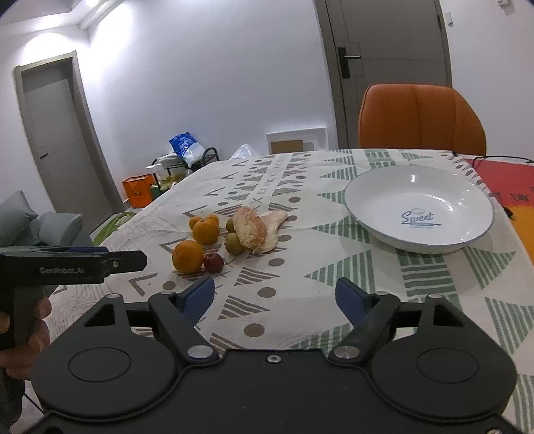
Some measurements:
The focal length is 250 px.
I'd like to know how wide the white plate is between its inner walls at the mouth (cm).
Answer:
19.3
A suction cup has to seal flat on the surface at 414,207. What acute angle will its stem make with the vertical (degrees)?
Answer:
2
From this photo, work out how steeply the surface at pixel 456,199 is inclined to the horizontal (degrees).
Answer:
37
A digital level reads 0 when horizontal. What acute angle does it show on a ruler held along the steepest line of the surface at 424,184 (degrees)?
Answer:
42
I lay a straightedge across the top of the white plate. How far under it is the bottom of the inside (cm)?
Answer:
3.3
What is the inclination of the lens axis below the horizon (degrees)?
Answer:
30
